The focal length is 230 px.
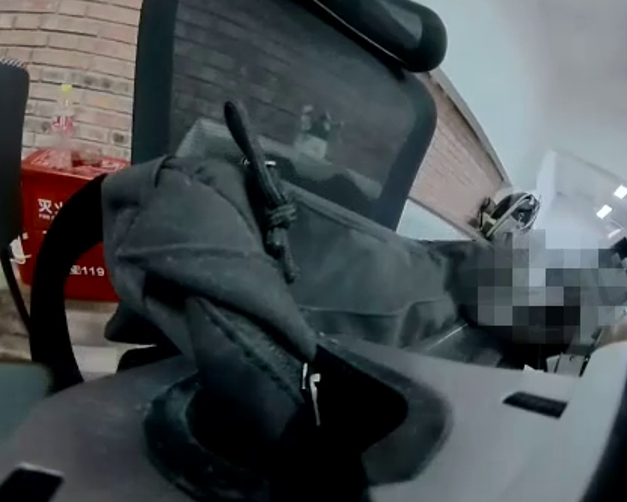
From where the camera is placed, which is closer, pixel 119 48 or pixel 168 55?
pixel 168 55

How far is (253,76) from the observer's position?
0.201 meters

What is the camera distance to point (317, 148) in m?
0.288

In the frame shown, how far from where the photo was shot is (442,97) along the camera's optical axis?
1.099m

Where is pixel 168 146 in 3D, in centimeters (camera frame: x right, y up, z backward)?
(-14.4, 10.2, -18.3)

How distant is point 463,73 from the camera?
930mm

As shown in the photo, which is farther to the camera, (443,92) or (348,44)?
(443,92)

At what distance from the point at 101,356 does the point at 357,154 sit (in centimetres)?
94.2

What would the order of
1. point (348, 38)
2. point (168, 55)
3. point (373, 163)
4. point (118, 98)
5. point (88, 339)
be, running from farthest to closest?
point (88, 339) > point (118, 98) > point (373, 163) > point (348, 38) > point (168, 55)

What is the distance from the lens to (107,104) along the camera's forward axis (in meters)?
0.459

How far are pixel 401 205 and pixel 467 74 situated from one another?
1258 mm

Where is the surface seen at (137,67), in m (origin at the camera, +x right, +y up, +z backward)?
(-0.163, 0.173, -0.135)

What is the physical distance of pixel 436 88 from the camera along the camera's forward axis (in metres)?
1.041

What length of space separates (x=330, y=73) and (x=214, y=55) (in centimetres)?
15.1

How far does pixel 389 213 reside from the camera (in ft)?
1.364

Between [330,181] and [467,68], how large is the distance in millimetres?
1381

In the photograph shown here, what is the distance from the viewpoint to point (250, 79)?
20.2 centimetres

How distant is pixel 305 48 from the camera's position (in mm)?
213

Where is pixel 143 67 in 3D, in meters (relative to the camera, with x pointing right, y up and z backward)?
(-0.156, 0.172, -0.137)

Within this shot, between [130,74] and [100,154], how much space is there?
0.290 metres

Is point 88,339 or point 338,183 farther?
point 88,339

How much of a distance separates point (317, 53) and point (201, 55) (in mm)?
144

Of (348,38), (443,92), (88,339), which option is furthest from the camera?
(443,92)
